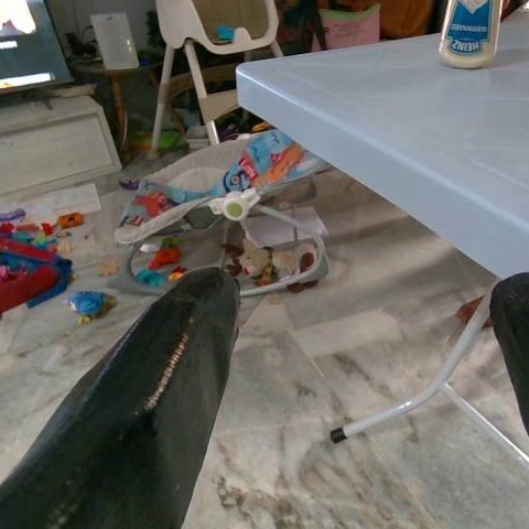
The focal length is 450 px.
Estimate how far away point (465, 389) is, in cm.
103.5
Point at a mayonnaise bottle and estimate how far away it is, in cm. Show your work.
Position in the image: (471, 31)
Endpoints: (441, 30), (498, 36)
Apparent size = sqrt((498 - 441)**2 + (36 - 30)**2) = 57 px
Actual size ~ 5.9 cm
Distance = focal length * actual size / apparent size = 450 * 5.9 / 57 = 46.6 cm
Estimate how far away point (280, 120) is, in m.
0.44
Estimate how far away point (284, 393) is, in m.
1.02
